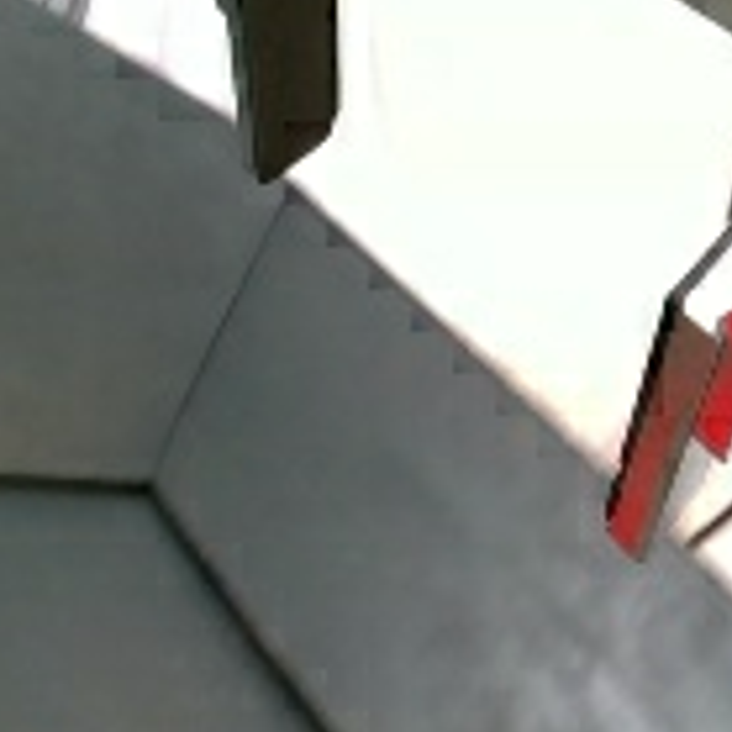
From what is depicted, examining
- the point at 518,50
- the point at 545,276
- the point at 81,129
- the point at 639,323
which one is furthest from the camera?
the point at 518,50

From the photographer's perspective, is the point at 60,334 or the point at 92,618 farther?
the point at 60,334

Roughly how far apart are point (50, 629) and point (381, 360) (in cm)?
24.6

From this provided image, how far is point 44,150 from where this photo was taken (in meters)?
0.47

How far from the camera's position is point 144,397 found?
1.656 ft

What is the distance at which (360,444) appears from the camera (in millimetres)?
502

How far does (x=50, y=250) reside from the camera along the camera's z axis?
46.6 cm

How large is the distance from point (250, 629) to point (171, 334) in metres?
0.16

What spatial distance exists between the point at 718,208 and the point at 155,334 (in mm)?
381

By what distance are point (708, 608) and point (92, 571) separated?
0.32 metres

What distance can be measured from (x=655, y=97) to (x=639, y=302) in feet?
0.39

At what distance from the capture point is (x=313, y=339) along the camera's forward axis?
21.75 inches

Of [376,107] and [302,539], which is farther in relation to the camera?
[376,107]

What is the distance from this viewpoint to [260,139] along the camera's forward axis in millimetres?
154

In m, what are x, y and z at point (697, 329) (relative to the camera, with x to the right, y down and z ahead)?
(0.040, -0.003, 0.099)

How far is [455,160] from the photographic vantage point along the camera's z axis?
0.70 metres

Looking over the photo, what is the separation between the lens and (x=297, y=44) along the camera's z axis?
154 mm

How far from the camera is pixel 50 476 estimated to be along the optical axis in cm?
44.5

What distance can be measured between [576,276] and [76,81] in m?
0.35

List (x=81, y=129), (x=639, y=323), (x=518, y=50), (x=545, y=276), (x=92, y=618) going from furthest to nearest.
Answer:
(x=518, y=50)
(x=545, y=276)
(x=639, y=323)
(x=81, y=129)
(x=92, y=618)

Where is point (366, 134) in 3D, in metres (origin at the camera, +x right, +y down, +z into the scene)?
(0.001, -0.153, 0.748)

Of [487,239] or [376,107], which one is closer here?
[487,239]

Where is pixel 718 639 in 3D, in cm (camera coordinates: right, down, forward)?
(18.6, 10.8, 42.0)
